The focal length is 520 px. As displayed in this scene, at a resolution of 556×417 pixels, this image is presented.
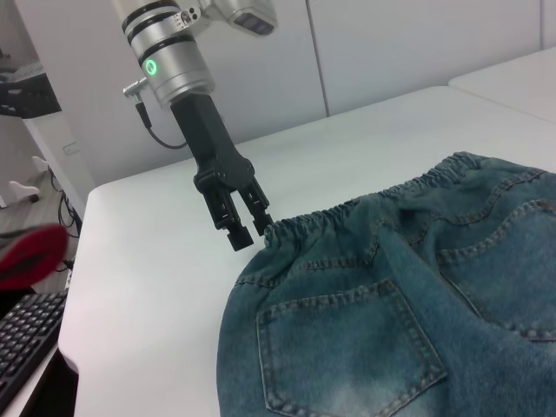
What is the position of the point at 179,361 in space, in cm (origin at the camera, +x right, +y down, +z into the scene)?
(-8.2, 11.9, 41.4)

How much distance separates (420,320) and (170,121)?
59.0cm

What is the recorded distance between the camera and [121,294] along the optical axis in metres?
0.53

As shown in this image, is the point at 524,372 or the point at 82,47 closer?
the point at 524,372

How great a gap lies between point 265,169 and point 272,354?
38.9 centimetres

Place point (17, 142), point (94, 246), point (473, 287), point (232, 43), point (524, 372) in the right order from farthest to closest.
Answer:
point (17, 142) > point (232, 43) > point (94, 246) > point (473, 287) > point (524, 372)

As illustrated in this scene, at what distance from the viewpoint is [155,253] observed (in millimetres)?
589

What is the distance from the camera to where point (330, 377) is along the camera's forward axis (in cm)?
35.5

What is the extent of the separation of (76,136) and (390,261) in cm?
58.7

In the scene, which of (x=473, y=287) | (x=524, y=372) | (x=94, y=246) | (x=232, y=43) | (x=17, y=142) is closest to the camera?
(x=524, y=372)

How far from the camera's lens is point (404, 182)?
0.60 meters

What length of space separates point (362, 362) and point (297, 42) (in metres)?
0.58

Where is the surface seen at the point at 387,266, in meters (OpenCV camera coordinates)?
(0.086, 0.047, 0.438)

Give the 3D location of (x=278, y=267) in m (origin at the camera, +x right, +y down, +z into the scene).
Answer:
(-0.005, 0.052, 0.474)

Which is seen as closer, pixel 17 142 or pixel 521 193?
pixel 521 193

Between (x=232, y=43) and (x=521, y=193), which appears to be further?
(x=232, y=43)

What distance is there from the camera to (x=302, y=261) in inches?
18.63

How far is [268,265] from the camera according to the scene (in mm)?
476

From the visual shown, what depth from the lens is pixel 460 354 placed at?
0.33 m

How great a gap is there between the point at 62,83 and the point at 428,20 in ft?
1.88

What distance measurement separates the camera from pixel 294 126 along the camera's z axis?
0.88m

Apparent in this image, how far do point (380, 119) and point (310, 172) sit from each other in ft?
0.63

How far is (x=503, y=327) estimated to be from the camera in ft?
1.21
